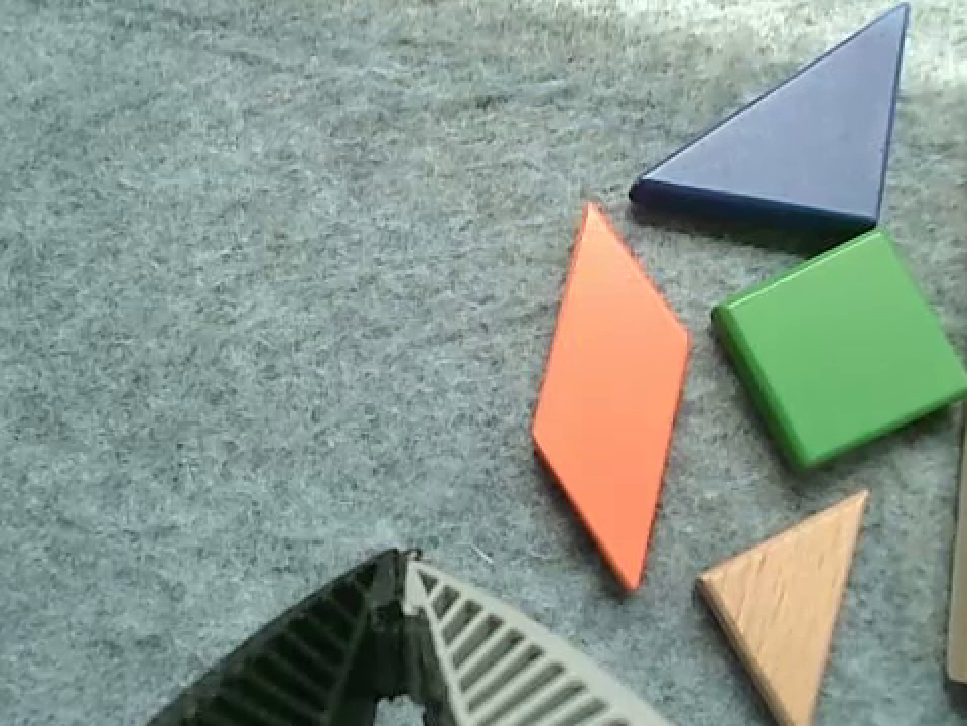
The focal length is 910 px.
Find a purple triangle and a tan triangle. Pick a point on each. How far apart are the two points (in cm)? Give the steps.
Purple triangle: at (796, 140), depth ~ 17.6 cm
Tan triangle: at (790, 595), depth ~ 16.4 cm
Difference in the image plane ~ 8.6 cm
Depth difference = 17.6 - 16.4 = 1.2 cm
Straight-line distance = sqrt(difference in the image plane**2 + depth difference**2) = sqrt(8.6**2 + 1.2**2) = 8.7 cm
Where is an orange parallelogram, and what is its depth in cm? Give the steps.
Pixel: (613, 392)
Edges: (543, 383), (677, 411)
Span in the image = sqrt((677 - 543)**2 + (411 - 383)**2) = 137 px
Actual span ~ 2.5 cm
Depth = focal length * actual span / span in the image = 910 * 2.5 / 137 = 16.6 cm
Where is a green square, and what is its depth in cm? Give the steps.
Pixel: (841, 345)
Edges: (747, 396), (929, 309)
Span in the image = sqrt((929 - 747)**2 + (396 - 309)**2) = 202 px
Actual span ~ 3.6 cm
Depth = focal length * actual span / span in the image = 910 * 3.6 / 202 = 16.2 cm
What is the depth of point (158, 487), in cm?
18.5
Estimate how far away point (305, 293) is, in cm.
18.9
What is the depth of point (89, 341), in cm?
19.1
